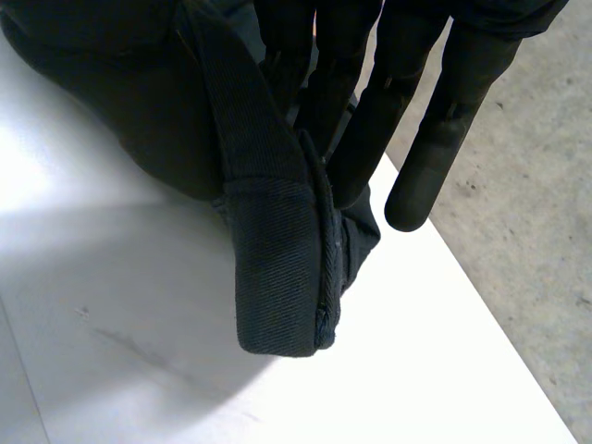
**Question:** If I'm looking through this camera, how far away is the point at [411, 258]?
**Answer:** I'd estimate 18.3 inches.

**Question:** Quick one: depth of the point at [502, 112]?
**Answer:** 20.1 inches, roughly.

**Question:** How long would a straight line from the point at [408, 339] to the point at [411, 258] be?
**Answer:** ~4.8 inches

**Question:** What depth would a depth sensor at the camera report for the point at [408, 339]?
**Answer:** Looks like 14.8 inches.

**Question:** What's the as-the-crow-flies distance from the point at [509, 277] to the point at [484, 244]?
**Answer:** Just about 2.2 inches.

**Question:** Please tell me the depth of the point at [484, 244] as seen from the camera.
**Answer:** Roughly 21.3 inches.

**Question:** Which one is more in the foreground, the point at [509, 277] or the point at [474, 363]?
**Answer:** Closer: the point at [474, 363]

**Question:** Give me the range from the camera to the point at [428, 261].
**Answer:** 19.3 inches from the camera.

